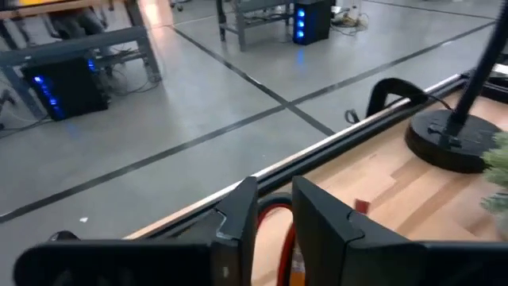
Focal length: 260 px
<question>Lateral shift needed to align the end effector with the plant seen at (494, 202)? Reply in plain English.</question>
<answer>Measured left/right from the fingertips, the plant seen at (494, 202) sits 223 mm right.</answer>
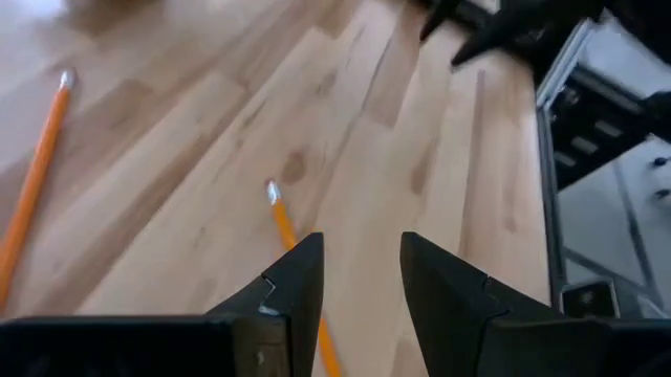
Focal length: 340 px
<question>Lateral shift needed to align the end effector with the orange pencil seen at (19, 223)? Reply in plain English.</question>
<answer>Measured left/right from the fingertips, the orange pencil seen at (19, 223) sits 192 mm left.</answer>
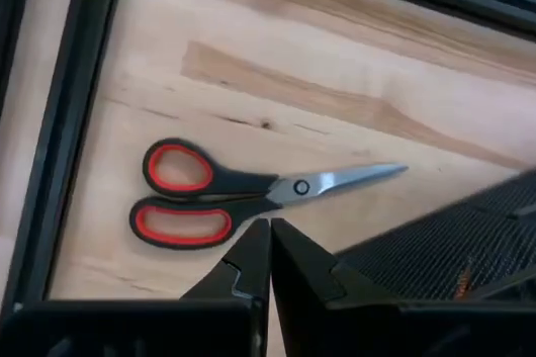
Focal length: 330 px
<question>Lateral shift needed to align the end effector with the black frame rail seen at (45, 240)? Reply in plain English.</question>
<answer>Measured left/right from the fingertips, the black frame rail seen at (45, 240) sits 136 mm left.</answer>
